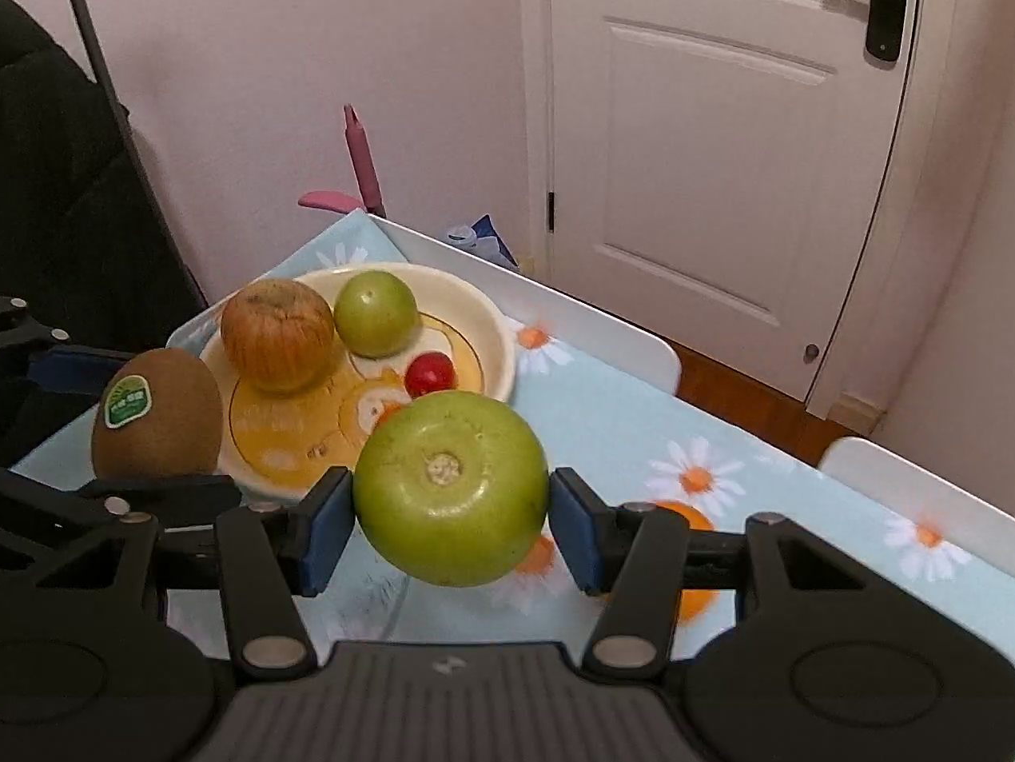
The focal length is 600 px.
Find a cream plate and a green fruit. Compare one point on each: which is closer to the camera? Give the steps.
Cream plate: at (280, 444), depth ≈ 34.3 cm
Green fruit: at (449, 476), depth ≈ 12.7 cm
Compare the depths: 12.7 < 34.3
Closer to the camera: green fruit
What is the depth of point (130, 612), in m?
0.058
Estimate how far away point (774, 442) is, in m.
1.195
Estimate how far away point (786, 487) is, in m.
0.286
